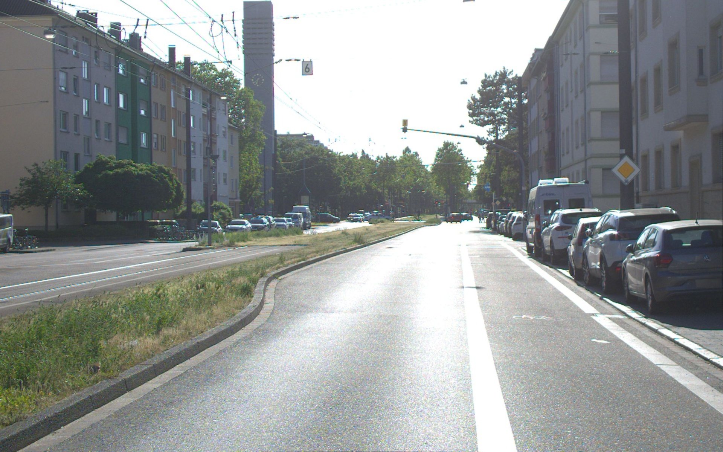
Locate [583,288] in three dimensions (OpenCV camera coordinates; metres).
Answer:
(4.83, 1.44, 27.86)

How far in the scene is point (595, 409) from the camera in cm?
1055

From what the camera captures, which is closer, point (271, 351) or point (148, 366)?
point (148, 366)

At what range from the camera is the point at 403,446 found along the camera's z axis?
341 inches

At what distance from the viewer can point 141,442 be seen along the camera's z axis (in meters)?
8.49

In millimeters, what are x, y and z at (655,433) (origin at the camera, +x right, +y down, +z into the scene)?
(2161, 1535, 9404)

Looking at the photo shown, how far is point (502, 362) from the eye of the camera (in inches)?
534

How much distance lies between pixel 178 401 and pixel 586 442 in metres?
3.36

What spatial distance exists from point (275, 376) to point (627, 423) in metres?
3.59

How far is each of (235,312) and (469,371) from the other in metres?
5.46

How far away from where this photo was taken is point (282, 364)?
12.9 m

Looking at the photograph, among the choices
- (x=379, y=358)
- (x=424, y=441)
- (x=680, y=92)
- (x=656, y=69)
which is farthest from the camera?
(x=656, y=69)

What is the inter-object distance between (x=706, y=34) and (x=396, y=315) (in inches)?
868

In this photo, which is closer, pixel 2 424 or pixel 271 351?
pixel 2 424

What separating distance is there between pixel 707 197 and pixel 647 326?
74.1 feet

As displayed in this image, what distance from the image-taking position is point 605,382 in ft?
40.4

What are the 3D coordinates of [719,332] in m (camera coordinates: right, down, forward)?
(4.81, 1.48, 17.21)

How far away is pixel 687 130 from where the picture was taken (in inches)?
1720

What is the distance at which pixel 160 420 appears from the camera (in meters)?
9.35

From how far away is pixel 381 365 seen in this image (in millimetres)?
13140

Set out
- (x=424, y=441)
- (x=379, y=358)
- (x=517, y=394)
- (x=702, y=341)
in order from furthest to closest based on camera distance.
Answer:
1. (x=702, y=341)
2. (x=379, y=358)
3. (x=517, y=394)
4. (x=424, y=441)

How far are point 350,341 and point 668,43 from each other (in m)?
35.1

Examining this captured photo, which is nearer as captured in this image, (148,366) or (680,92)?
(148,366)
